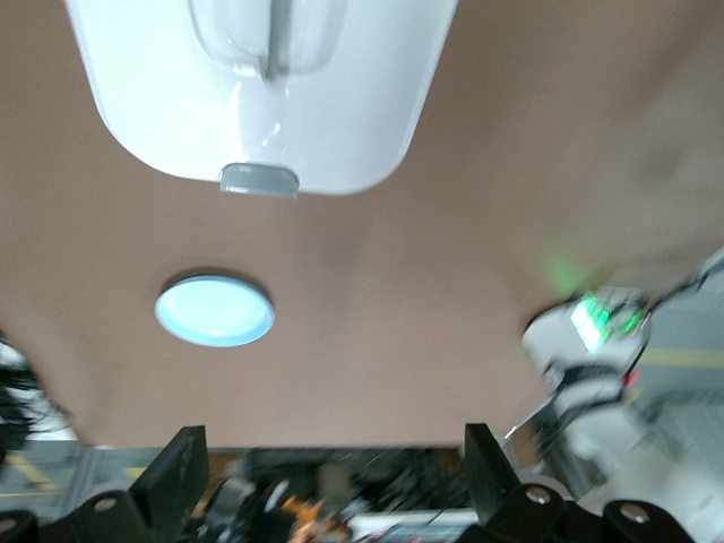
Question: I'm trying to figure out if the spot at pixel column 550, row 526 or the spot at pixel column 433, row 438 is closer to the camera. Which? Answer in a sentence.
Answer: It looks like the spot at pixel column 550, row 526 is nearer.

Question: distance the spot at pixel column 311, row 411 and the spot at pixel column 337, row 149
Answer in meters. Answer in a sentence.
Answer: My estimate is 0.868 m.

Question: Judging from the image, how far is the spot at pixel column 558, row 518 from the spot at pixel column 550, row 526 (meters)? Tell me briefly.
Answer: Somewhere around 0.004 m.

